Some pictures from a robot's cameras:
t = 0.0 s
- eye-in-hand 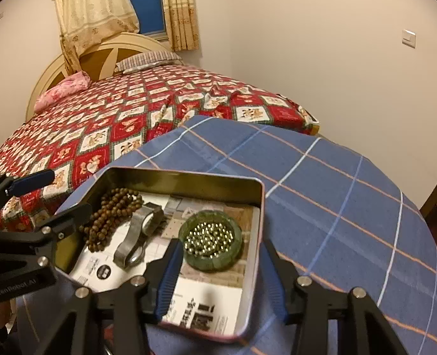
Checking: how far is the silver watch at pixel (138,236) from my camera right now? ~18.0 centimeters.
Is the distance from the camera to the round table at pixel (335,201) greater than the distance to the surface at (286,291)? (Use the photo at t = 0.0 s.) Yes.
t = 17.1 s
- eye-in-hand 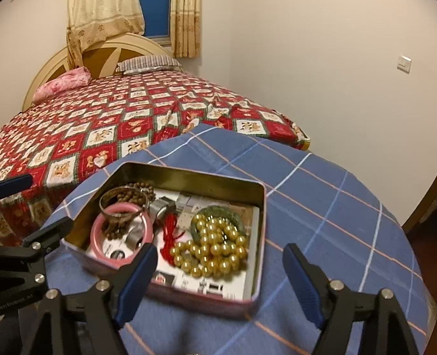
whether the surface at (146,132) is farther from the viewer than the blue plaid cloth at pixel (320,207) Yes.
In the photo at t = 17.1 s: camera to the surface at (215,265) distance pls ~16.7 centimeters.
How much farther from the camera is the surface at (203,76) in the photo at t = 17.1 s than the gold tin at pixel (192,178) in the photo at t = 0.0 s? 202.2 centimeters.
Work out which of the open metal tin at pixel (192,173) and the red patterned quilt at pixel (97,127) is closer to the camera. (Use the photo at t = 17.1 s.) The open metal tin.
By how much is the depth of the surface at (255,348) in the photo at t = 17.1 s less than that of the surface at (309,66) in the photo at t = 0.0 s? 106.0 centimeters.
